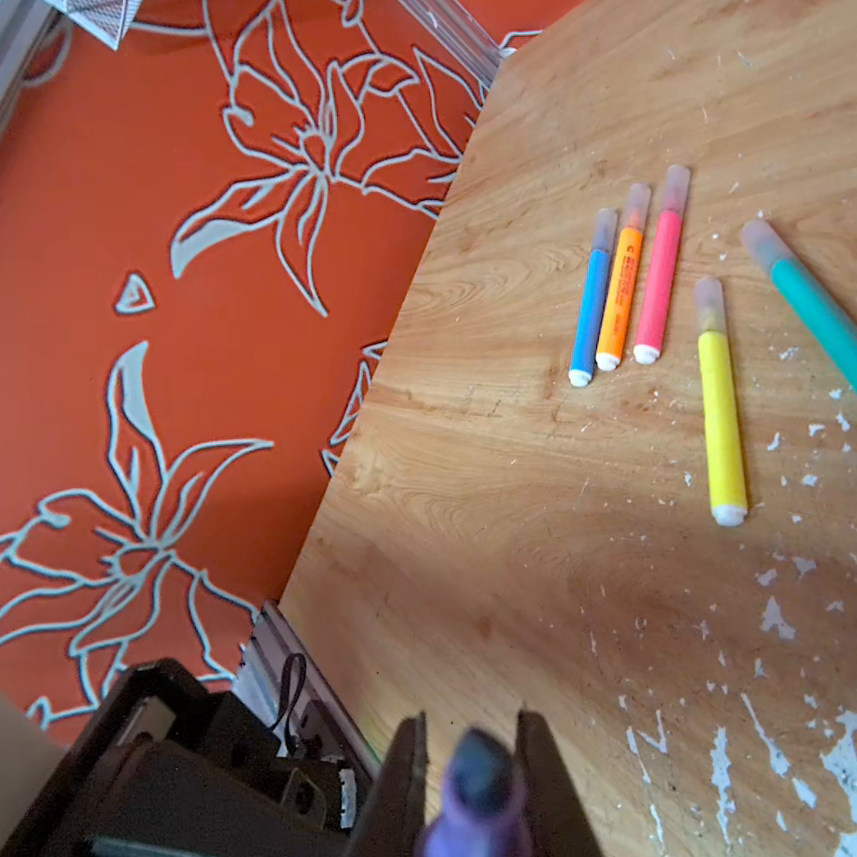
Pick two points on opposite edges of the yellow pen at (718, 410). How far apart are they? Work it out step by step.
Real size ≈ 13.4 cm
Opposite edges: (703, 279), (732, 526)
Size in pixels = √((732 − 703)² + (526 − 279)²) = 249 px
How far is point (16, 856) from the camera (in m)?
0.11
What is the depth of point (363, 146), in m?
0.69
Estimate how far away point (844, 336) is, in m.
0.24
